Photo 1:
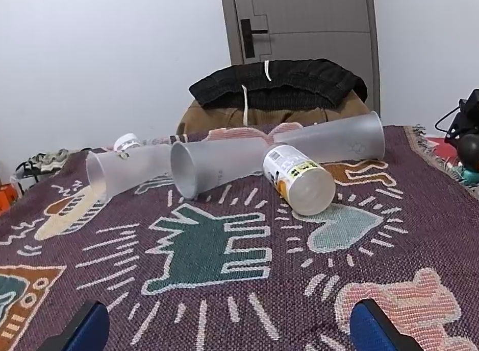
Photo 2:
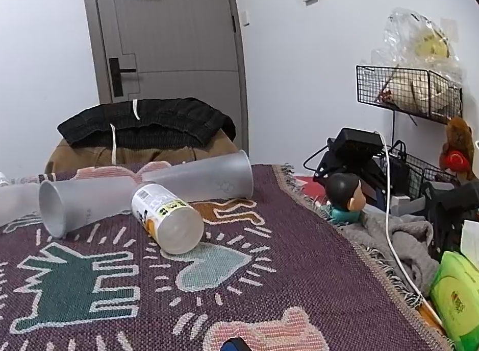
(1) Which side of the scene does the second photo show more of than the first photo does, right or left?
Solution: right
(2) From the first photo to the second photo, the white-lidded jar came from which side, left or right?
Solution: right
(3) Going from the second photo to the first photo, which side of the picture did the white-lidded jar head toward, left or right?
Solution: right
